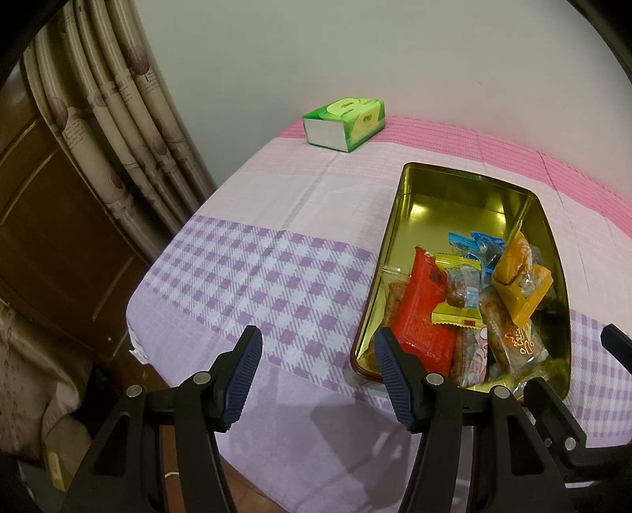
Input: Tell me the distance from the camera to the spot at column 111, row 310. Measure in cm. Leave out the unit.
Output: 75.3
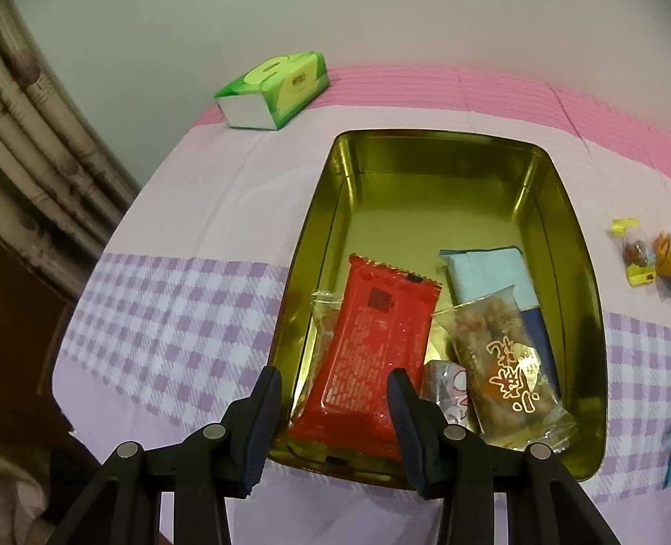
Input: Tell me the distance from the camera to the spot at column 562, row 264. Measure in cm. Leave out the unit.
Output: 16.5
